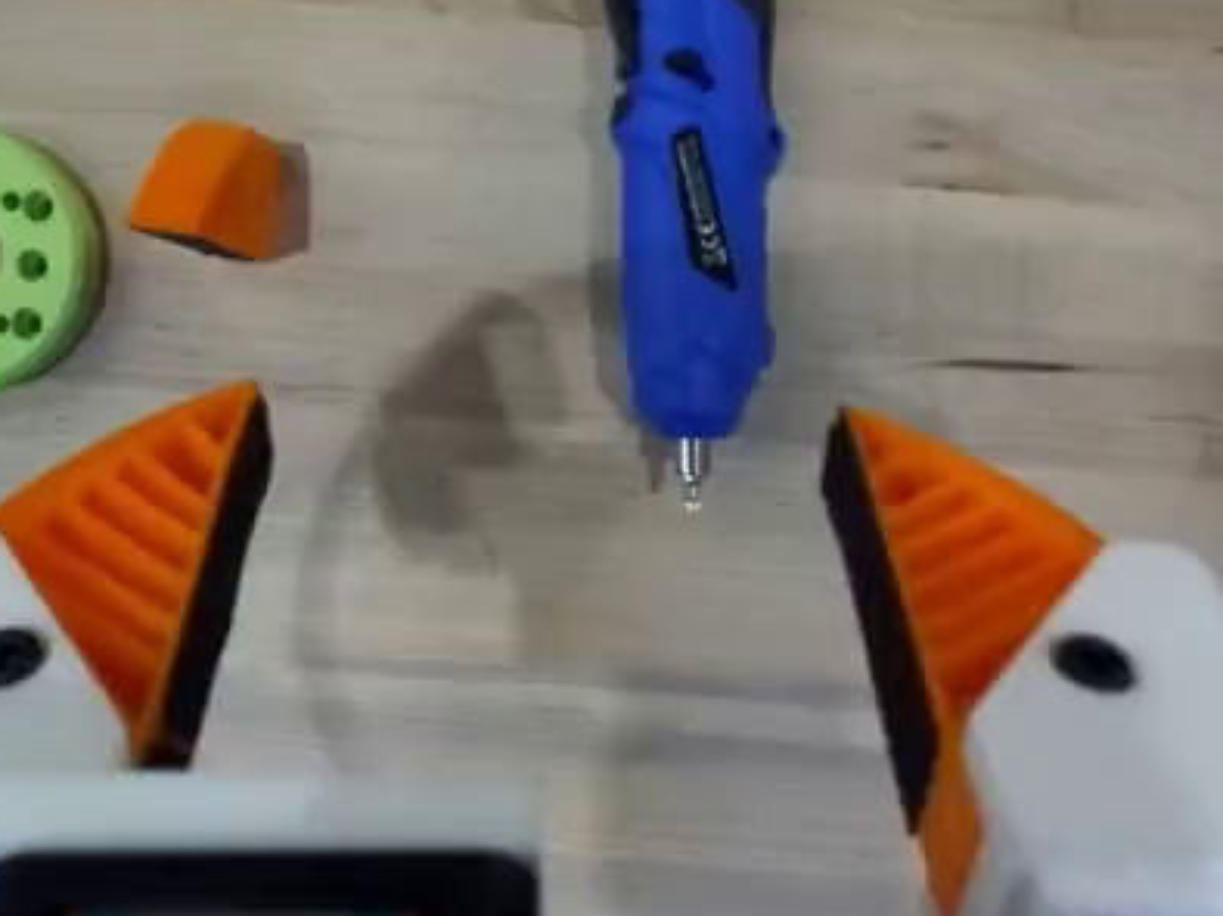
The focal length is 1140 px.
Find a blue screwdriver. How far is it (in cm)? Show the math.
Position in the image: (699, 138)
Opposite edges: (623, 161), (781, 153)
Size in pixels = √((781 − 623)² + (161 − 153)²) = 158 px
Physical size ≈ 5.1 cm
Depth = focal length × physical size ÷ size in pixels = 1140 × 5.1 ÷ 158 = 36.8 cm
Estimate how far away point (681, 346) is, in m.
0.346
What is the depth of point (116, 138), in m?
0.389
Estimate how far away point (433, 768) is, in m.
0.389
